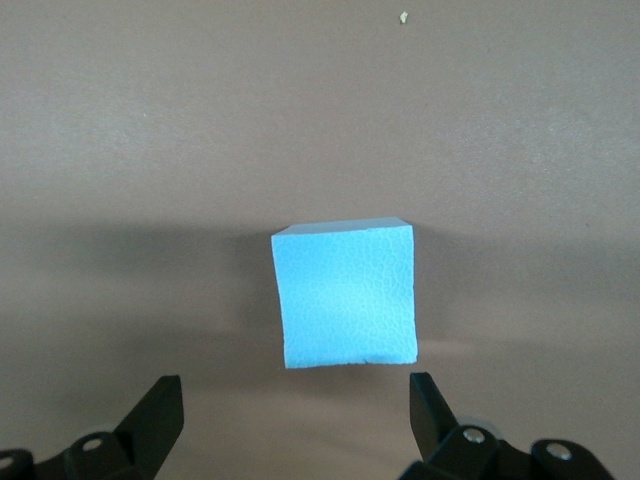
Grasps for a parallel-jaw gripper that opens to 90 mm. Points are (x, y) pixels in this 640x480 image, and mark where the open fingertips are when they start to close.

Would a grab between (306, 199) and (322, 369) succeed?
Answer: Yes

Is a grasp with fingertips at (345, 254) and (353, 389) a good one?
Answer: No

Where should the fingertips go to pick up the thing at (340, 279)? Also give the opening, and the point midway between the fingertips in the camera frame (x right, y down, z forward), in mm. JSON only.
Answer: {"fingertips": [[267, 289], [426, 280]], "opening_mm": 77, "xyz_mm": [11, 21, 187]}

